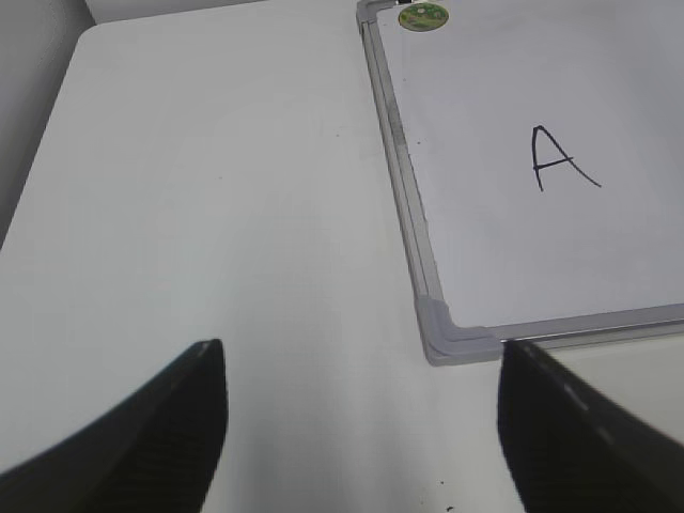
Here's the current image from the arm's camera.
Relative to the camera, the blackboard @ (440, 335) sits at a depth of 36.3 cm.
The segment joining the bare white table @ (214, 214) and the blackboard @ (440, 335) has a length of 22.0 cm.
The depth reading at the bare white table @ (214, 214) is 45.6 cm.
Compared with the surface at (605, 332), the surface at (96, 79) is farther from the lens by 23.0 cm.
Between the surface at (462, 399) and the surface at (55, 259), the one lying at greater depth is the surface at (55, 259).
